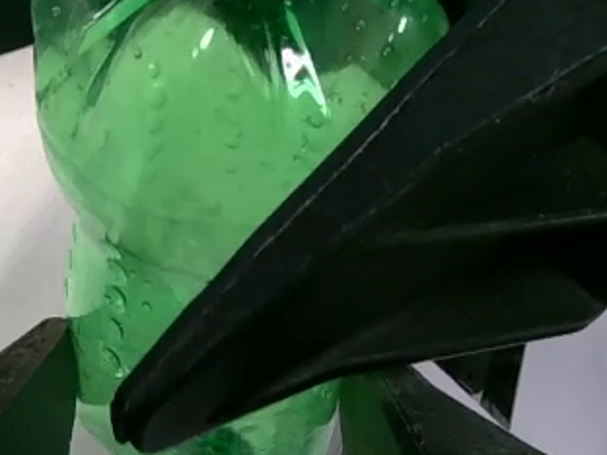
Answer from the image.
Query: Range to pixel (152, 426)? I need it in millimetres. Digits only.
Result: 86
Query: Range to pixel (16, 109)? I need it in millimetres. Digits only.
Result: 414
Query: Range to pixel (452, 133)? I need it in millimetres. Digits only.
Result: 82
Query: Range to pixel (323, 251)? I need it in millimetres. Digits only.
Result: 83
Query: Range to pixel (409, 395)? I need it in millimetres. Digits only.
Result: 104
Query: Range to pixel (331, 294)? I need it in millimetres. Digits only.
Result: 91
